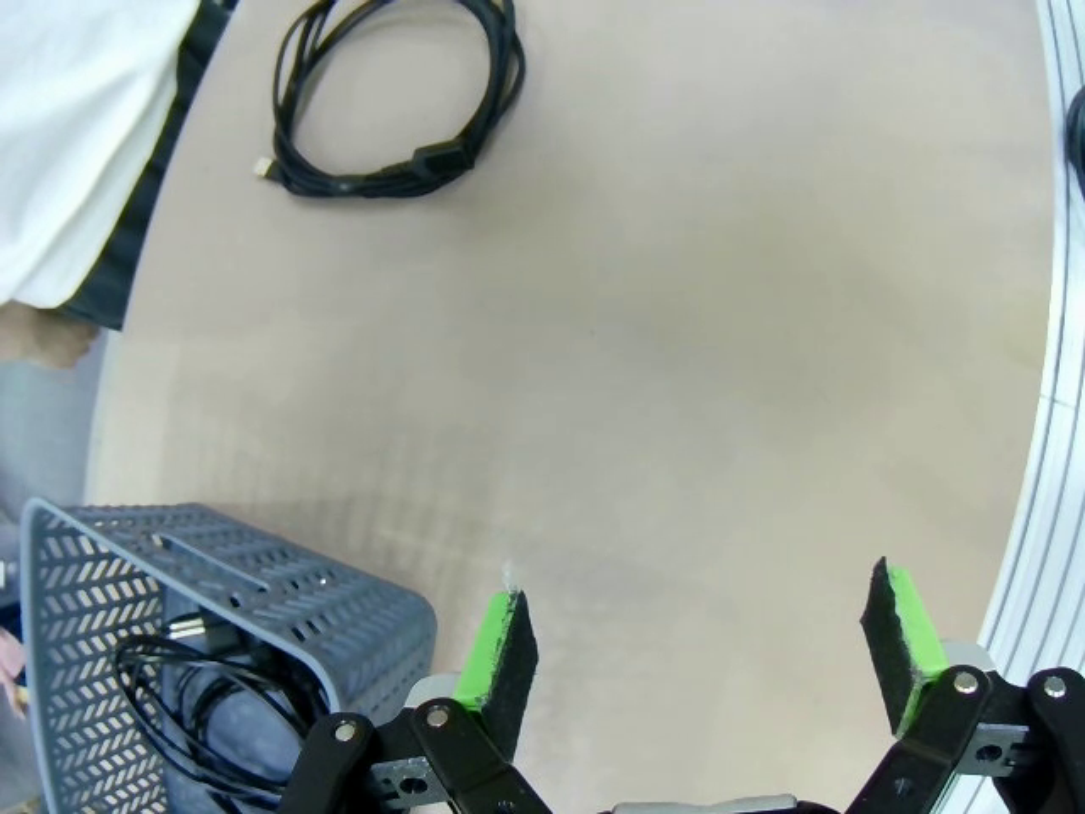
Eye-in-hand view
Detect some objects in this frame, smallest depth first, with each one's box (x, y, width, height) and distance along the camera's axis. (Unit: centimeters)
1. gray plastic basket: [20, 500, 416, 314], 29.8 cm
2. black cable: [263, 0, 263, 198], 35.6 cm
3. black cable: [114, 634, 213, 180], 36.1 cm

